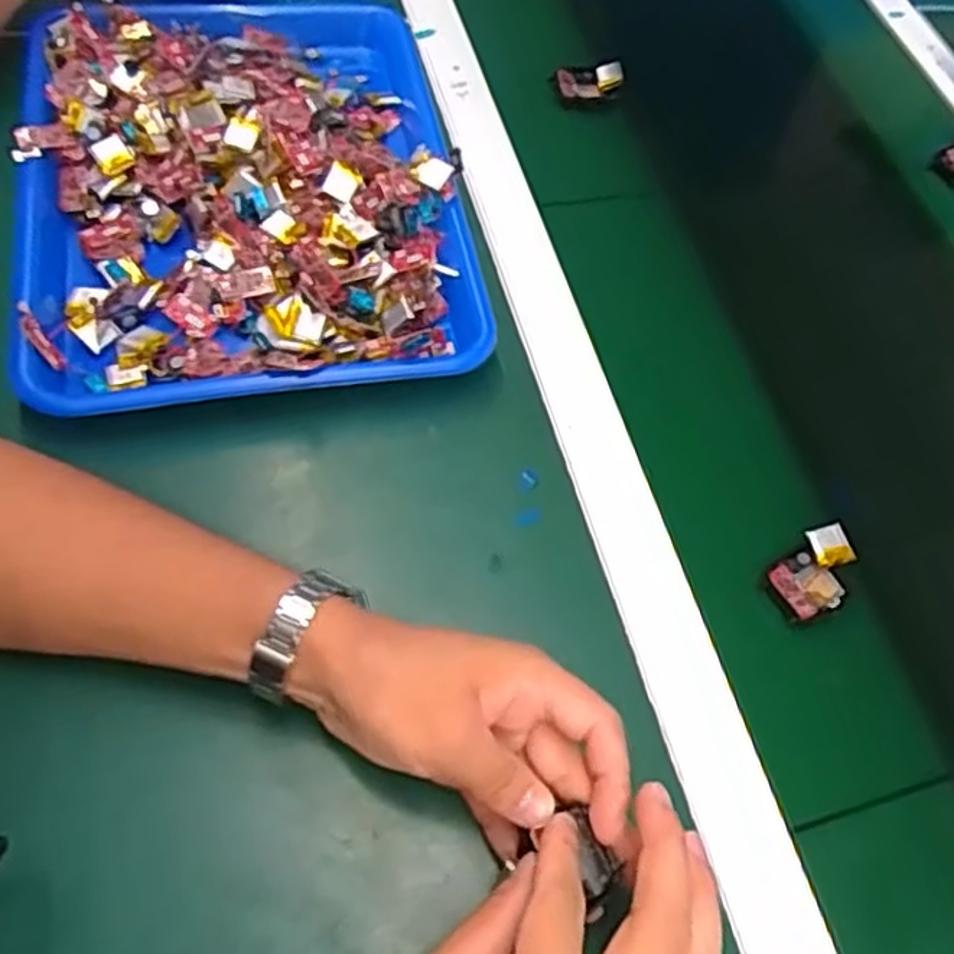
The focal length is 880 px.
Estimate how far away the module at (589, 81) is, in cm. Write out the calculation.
Endpoints: (555, 87), (624, 78)
Actual size: about 5.3 cm
Apparent size = sqrt((624 - 555)^2 + (87 - 78)^2) = 70 px
Depth = focal length * actual size / apparent size = 880 * 5.3 / 70 = 66.6 cm
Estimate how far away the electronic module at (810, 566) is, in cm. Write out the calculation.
Endpoints: (777, 603), (853, 546)
Actual size: about 5.1 cm
Apparent size = sqrt((853 - 777)^2 + (603 - 546)^2) = 95 px
Depth = focal length * actual size / apparent size = 880 * 5.1 / 95 = 47.2 cm
